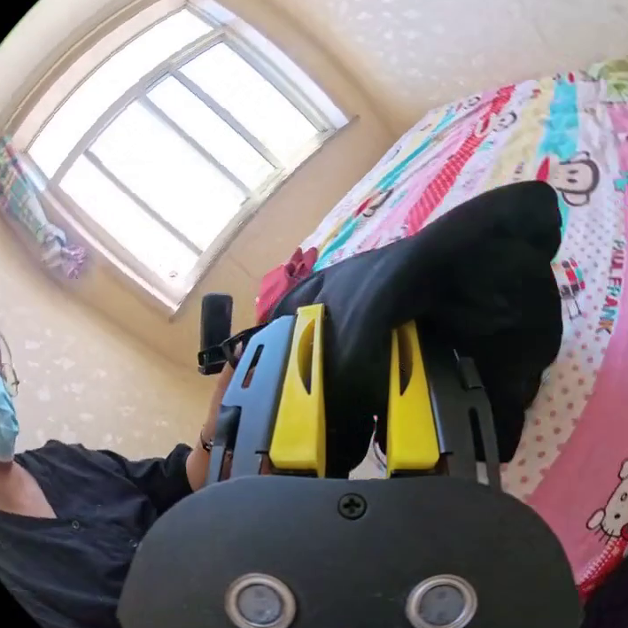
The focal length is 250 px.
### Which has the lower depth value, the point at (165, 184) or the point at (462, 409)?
the point at (462, 409)

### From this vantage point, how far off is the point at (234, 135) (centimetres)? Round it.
approximately 146 cm

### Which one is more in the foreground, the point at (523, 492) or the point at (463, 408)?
the point at (463, 408)

